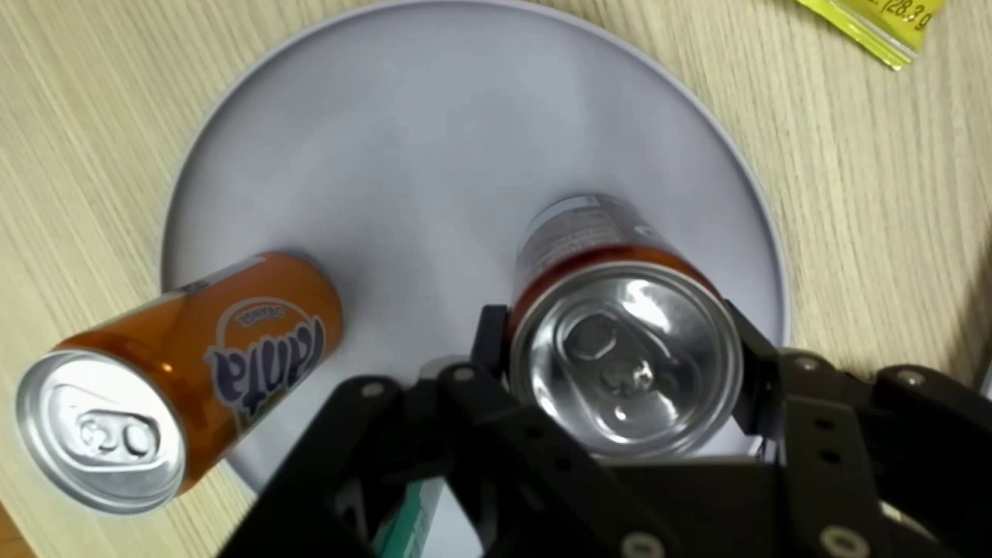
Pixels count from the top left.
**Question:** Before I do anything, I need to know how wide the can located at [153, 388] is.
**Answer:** 2.1 in

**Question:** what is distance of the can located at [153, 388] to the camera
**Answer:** 6.1 in

